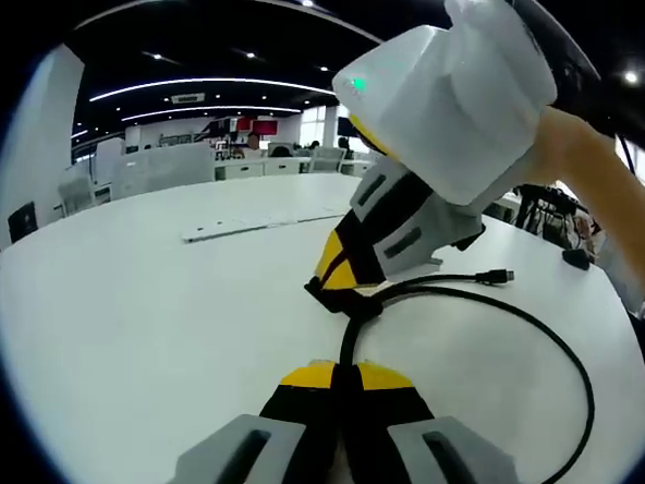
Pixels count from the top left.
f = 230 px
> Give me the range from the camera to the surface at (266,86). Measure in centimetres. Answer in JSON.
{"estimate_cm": 473.4}
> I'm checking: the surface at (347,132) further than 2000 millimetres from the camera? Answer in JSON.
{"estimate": true}
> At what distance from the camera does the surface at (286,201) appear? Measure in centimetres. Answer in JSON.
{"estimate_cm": 49.6}
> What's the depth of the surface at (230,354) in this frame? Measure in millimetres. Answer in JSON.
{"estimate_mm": 124}
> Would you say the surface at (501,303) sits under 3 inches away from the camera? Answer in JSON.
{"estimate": false}
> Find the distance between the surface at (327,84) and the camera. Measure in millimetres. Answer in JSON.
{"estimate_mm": 4708}
